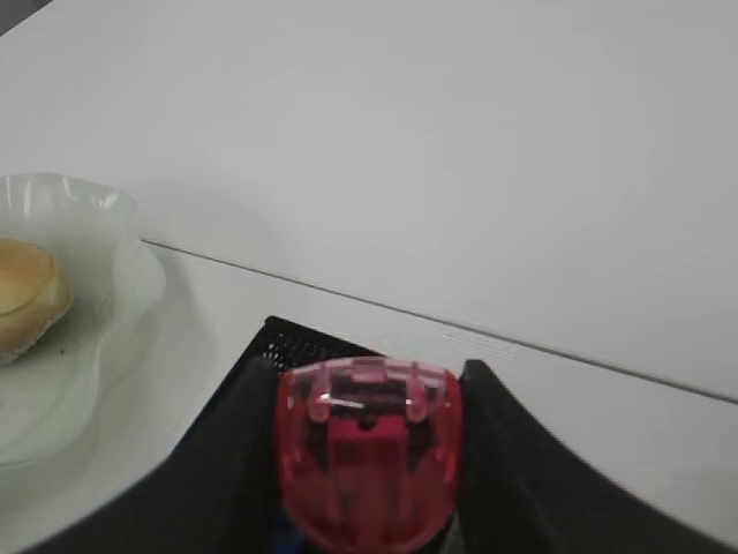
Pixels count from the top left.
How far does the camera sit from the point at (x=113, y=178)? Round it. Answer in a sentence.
The distance between the camera and the point at (x=113, y=178) comes out to 41 cm.
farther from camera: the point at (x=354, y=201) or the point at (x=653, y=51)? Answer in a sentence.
Of the point at (x=354, y=201) and the point at (x=653, y=51), the more remote from the camera is the point at (x=653, y=51).
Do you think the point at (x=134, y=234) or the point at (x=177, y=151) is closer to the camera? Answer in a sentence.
Comparing the point at (x=134, y=234) and the point at (x=177, y=151), the smaller distance from the camera belongs to the point at (x=134, y=234).
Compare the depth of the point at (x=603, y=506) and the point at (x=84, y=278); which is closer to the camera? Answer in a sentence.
For the point at (x=603, y=506) versus the point at (x=84, y=278), closer to the camera is the point at (x=603, y=506).
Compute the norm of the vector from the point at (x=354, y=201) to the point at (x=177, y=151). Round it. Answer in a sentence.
A string stretched from the point at (x=354, y=201) to the point at (x=177, y=151) would measure 16 cm.
